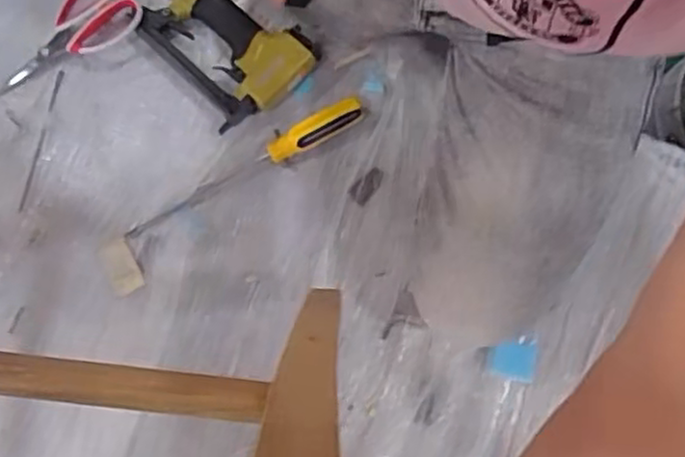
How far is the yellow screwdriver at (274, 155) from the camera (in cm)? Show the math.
Edge pixels: (125, 232), (364, 104)
Real size across the line of sight ≈ 29.4 cm
Apparent size = √((364 - 125)² + (232 - 104)²) = 271 px
Focal length ≈ 730 px
Depth = focal length · real size / apparent size = 730 · 29.4 / 271 = 79.2 cm
